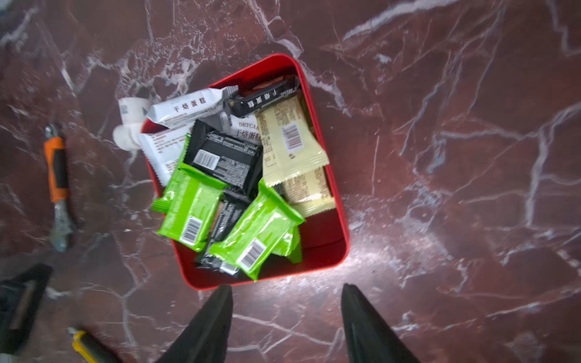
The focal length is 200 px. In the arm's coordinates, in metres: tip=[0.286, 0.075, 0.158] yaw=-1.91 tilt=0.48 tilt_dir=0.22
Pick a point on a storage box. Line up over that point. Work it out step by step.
Storage box: pixel (325, 242)
Spot straight below the gripper: (320, 217)
Error right in the image ≈ 0.007 m
Error up in the image ≈ -0.027 m
Image right, in the arm's axes = (cos(yaw), sin(yaw)) = (cos(-1.91), sin(-1.91)) = (-0.333, -0.943)
Image up, in the arm's axes = (-sin(yaw), cos(yaw)) = (0.943, -0.333)
Move = error right × image right + error up × image up = 0.007 × (-0.333, -0.943) + (-0.027) × (0.943, -0.333) = (-0.028, 0.002) m
Target = tip + move = (0.286, 0.075) + (-0.028, 0.002) = (0.258, 0.077) m
Length of the move = √((-0.028)² + 0.002²) = 0.028 m
Lined up to begin with (within 0.02 m)? 0.028 ≥ 0.02, so no
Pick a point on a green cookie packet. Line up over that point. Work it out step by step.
Green cookie packet: pixel (269, 218)
Spot straight below the gripper: (320, 217)
Error right in the image ≈ -0.040 m
Error up in the image ≈ 0.010 m
Image right, in the arm's axes = (cos(yaw), sin(yaw)) = (cos(-1.91), sin(-1.91)) = (-0.333, -0.943)
Image up, in the arm's axes = (-sin(yaw), cos(yaw)) = (0.943, -0.333)
Move = error right × image right + error up × image up = -0.040 × (-0.333, -0.943) + 0.010 × (0.943, -0.333) = (0.023, 0.034) m
Target = tip + move = (0.286, 0.075) + (0.023, 0.034) = (0.309, 0.109) m
Length of the move = √(0.023² + 0.034²) = 0.041 m
Lined up to begin with (within 0.02 m)? 0.041 ≥ 0.02, so no
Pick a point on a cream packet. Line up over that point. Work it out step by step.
Cream packet: pixel (295, 154)
Spot straight below the gripper: (320, 217)
Error right in the image ≈ -0.014 m
Error up in the image ≈ 0.065 m
Image right, in the arm's axes = (cos(yaw), sin(yaw)) = (cos(-1.91), sin(-1.91)) = (-0.333, -0.943)
Image up, in the arm's axes = (-sin(yaw), cos(yaw)) = (0.943, -0.333)
Move = error right × image right + error up × image up = -0.014 × (-0.333, -0.943) + 0.065 × (0.943, -0.333) = (0.066, -0.008) m
Target = tip + move = (0.286, 0.075) + (0.066, -0.008) = (0.352, 0.067) m
Length of the move = √(0.066² + (-0.008)²) = 0.066 m
Lined up to begin with (within 0.02 m)? 0.066 ≥ 0.02, so no
